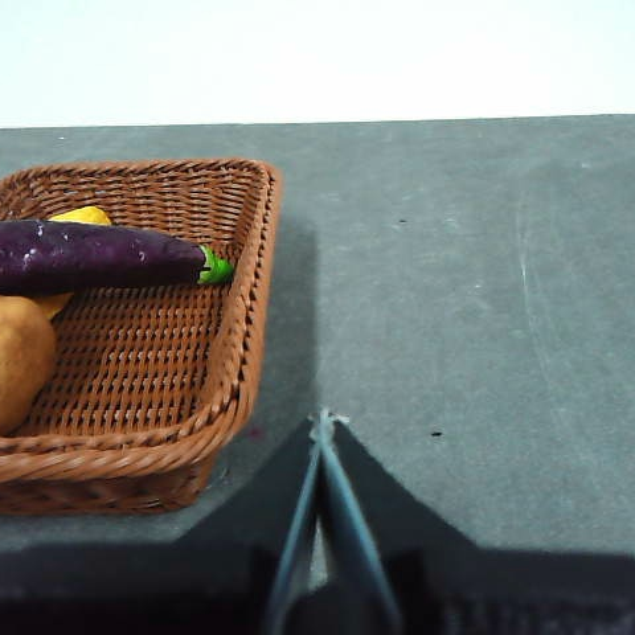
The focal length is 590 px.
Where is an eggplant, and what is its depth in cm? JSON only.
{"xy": [9, 257], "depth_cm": 28.5}
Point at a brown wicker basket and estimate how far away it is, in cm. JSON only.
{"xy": [154, 384], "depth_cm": 30.9}
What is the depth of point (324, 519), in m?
0.12
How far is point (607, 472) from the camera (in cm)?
26.8
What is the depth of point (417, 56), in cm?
66.3
